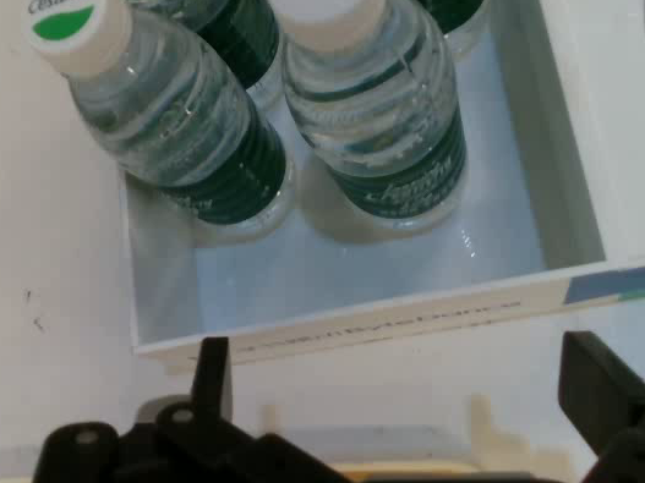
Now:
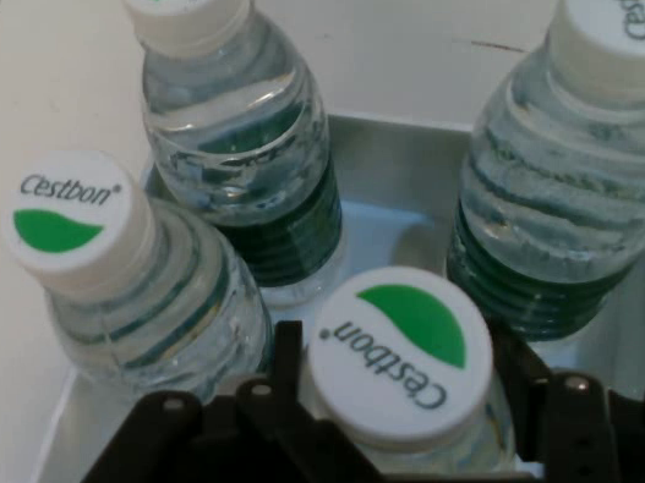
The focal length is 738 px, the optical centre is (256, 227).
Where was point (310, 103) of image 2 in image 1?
out of view
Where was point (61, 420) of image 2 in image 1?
[131, 231]
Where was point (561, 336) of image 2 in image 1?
[466, 19]
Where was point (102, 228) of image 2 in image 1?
[92, 6]
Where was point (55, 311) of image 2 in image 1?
[89, 108]
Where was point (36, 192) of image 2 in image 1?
[40, 8]
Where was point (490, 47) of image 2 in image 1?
out of view
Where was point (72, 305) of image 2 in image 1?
[97, 87]
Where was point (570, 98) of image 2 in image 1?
out of view
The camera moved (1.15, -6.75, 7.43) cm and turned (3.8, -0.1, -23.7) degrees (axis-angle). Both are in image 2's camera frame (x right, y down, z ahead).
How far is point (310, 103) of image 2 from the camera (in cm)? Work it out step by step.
Same point in image 1: out of view, so can't triangulate
Depth ≈ 23.1 cm
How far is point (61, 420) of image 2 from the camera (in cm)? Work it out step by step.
Same point in image 1: (131, 231)
Lens distortion: small
Without the rotation = (131, 231) rotated by (-3.8, 0.1, 23.7) degrees = (131, 228)
Parallax in y = 228 - 420 = -192 px
Pixels from centre = 228 - 227 = 1 px
Depth = (focal length × move down - pixels from centre × move ahead) / parallax = (738 × (-6.75) - 1 × 7.43) / (-192) = (-4981.5 - 7.43) / (-192) = -4988.93 / (-192) = 26.0 cm
